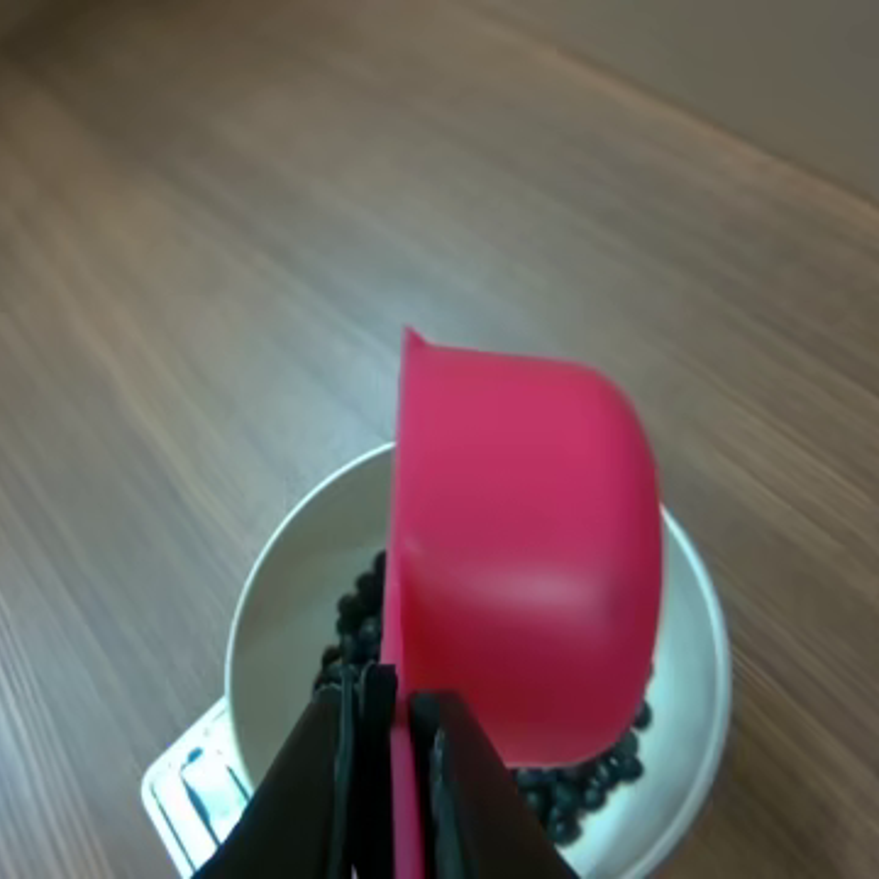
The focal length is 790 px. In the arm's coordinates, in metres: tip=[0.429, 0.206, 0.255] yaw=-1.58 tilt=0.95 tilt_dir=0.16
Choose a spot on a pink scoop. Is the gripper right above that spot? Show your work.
Pink scoop: pixel (523, 596)
Spot straight below the gripper: (390, 728)
Offset right in the image ≈ 0.015 m
Offset up in the image ≈ 0.024 m
Image right, in the arm's axes = (cos(yaw), sin(yaw)) = (cos(-1.58), sin(-1.58)) = (-0.009, -1.000)
Image up, in the arm's axes = (-sin(yaw), cos(yaw)) = (1.000, -0.009)
Move = offset right × image right + offset up × image up = 0.015 × (-0.009, -1.000) + 0.024 × (1.000, -0.009) = (0.024, -0.015) m
New position = tip + move = (0.429, 0.206) + (0.024, -0.015) = (0.453, 0.191) m
Length of the move = √(0.024² + (-0.015)²) = 0.028 m
Lined up (within 0.02 m)? 0.028 ≥ 0.02, so no
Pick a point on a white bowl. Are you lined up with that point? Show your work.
White bowl: pixel (333, 533)
Spot straight below the gripper: (390, 728)
Offset right in the image ≈ -0.070 m
Offset up in the image ≈ 0.105 m
Image right, in the arm's axes = (cos(yaw), sin(yaw)) = (cos(-1.58), sin(-1.58)) = (-0.009, -1.000)
Image up, in the arm's axes = (-sin(yaw), cos(yaw)) = (1.000, -0.009)
Move = offset right × image right + offset up × image up = -0.070 × (-0.009, -1.000) + 0.105 × (1.000, -0.009) = (0.106, 0.069) m
New position = tip + move = (0.429, 0.206) + (0.106, 0.069) = (0.535, 0.275) m
Length of the move = √(0.106² + 0.069²) = 0.126 m
Lined up (within 0.02 m)? 0.126 ≥ 0.02, so no
